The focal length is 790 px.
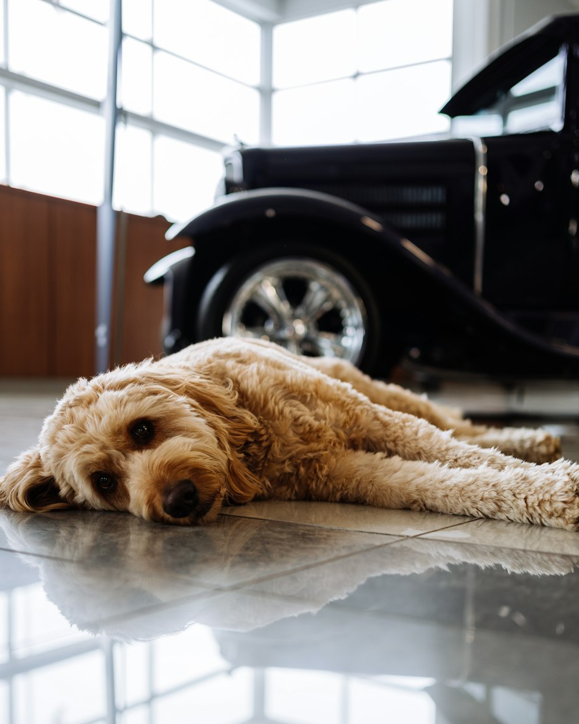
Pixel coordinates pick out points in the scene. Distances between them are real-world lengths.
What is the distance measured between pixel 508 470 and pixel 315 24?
6723 millimetres

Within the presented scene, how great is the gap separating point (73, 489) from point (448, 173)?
316 centimetres

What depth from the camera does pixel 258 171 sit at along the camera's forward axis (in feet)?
15.8

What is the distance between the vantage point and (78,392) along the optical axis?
205cm

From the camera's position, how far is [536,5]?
380cm

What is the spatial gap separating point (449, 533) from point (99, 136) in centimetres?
1116

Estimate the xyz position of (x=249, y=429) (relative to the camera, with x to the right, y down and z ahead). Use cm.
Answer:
(-11, 18, 212)

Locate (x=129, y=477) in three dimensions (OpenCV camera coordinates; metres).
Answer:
(-0.39, 0.28, 1.96)

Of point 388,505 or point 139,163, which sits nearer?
point 388,505

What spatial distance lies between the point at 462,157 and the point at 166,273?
1806mm

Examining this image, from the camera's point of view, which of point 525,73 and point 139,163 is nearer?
point 525,73

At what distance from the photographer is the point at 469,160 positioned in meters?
4.44

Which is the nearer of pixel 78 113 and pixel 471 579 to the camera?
pixel 471 579

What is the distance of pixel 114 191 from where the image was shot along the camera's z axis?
603 cm

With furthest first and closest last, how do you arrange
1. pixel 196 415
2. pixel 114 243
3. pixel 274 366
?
pixel 114 243 → pixel 274 366 → pixel 196 415

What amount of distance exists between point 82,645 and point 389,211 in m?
3.89

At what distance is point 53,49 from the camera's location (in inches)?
426

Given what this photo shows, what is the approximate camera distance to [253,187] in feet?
15.8

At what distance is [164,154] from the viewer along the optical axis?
1269 centimetres

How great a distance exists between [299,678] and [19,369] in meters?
9.15

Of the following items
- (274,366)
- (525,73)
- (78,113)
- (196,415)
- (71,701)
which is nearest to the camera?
(71,701)

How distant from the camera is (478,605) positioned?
1258mm

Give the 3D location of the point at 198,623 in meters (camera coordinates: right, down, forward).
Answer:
(-0.14, 0.39, 1.18)
